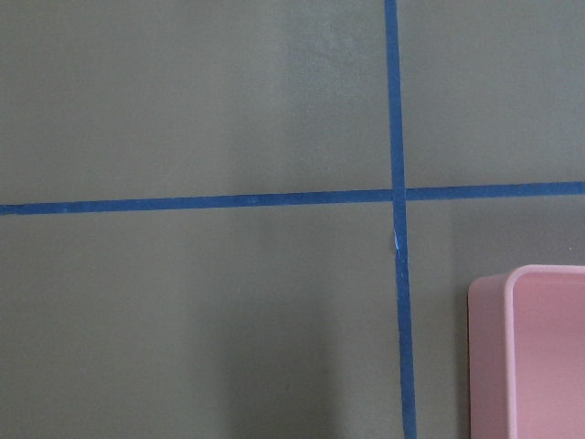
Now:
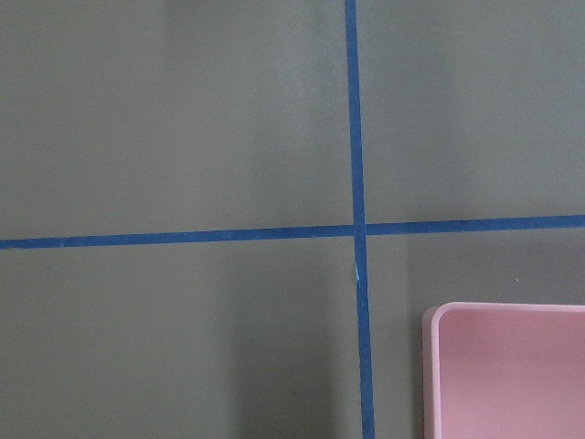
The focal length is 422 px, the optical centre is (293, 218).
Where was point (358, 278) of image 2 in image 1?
[397, 247]
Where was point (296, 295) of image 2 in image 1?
[329, 266]
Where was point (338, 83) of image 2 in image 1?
[375, 35]
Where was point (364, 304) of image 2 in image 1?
[404, 275]
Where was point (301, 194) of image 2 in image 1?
[334, 156]
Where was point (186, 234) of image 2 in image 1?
[205, 199]
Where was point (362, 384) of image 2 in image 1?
[402, 362]
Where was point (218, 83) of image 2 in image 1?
[242, 34]
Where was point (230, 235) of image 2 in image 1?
[255, 200]
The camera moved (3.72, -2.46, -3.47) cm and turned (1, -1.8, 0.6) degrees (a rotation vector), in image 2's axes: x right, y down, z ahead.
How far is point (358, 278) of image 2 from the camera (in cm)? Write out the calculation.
In image 1: (397, 247)
Lens distortion: small
Corrected for the turn = (397, 247) rotated by (-1, 1.8, -0.6) degrees = (412, 254)
Disparity in x = 412 - 358 = 54 px
Pixels from centre = 412 - 293 = 119 px
Depth = (focal length * move right - pixels from centre * move ahead) / disparity = (422 * 3.72 - 119 * (-3.47)) / 54 = (1569.84 - (-412.93)) / 54 = 1982.77 / 54 = 36.7 cm
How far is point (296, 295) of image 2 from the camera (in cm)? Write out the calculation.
In image 1: (329, 266)
Lens distortion: small
Corrected for the turn = (329, 266) rotated by (-1, 1.8, -0.6) degrees = (343, 273)
Disparity in x = 343 - 296 = 47 px
Pixels from centre = 343 - 293 = 50 px
Depth = (focal length * move right - pixels from centre * move ahead) / disparity = (422 * 3.72 - 50 * (-3.47)) / 47 = (1569.84 - (-173.5)) / 47 = 1743.34 / 47 = 37.1 cm
